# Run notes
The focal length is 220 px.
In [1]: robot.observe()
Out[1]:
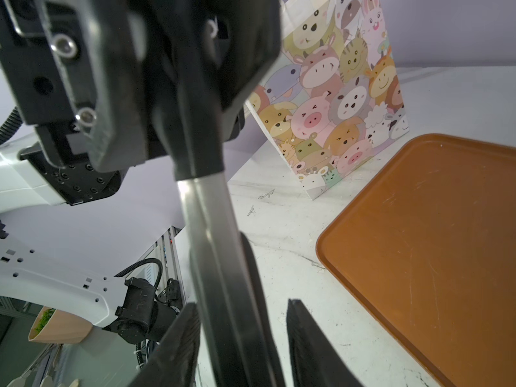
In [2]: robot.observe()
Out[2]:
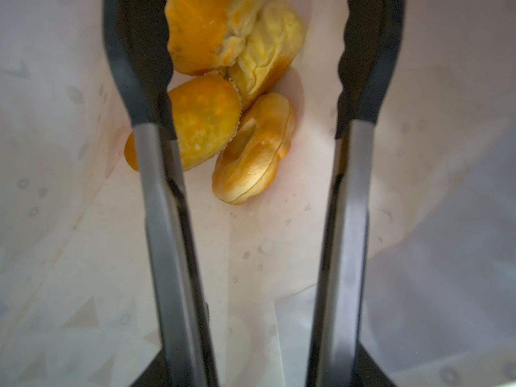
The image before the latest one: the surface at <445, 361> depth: 241 mm
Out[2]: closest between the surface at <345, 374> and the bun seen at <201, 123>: the surface at <345, 374>
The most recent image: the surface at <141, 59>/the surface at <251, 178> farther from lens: the surface at <251, 178>
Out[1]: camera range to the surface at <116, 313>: 347 mm
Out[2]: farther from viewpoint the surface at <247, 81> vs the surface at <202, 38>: the surface at <247, 81>
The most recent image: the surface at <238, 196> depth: 185 mm
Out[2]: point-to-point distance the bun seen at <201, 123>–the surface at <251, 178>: 54 mm
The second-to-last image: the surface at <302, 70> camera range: 282 mm
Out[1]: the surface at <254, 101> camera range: 299 mm
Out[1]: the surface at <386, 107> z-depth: 370 mm
